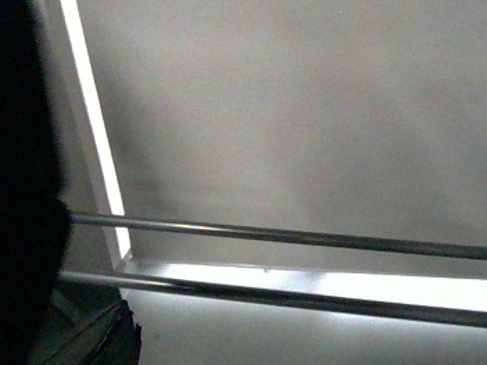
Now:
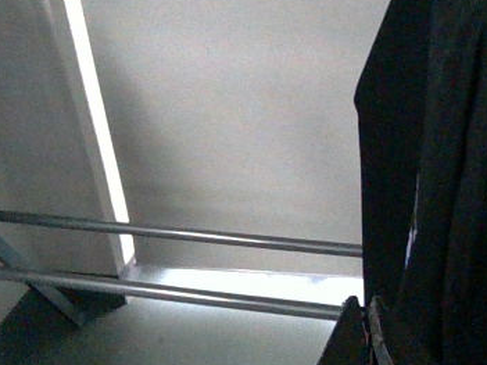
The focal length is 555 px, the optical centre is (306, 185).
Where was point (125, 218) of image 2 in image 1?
[121, 213]
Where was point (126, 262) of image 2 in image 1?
[123, 257]
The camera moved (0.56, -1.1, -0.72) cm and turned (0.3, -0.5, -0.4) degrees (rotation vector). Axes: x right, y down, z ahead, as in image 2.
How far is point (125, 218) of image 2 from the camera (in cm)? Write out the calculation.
In image 1: (121, 213)
Lens distortion: small
Corrected for the turn = (121, 213) rotated by (-0.3, 0.5, 0.4) degrees = (126, 215)
Disparity in y = 215 − 218 = -3 px, too small to triangulate
Estimated depth ≈ 173.4 cm
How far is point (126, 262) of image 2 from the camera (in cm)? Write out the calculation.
In image 1: (123, 257)
Lens distortion: small
Corrected for the turn = (123, 257) rotated by (-0.3, 0.5, 0.4) degrees = (128, 258)
Disparity in y = 258 − 262 = -4 px, too small to triangulate
Estimated depth ≈ 181.1 cm
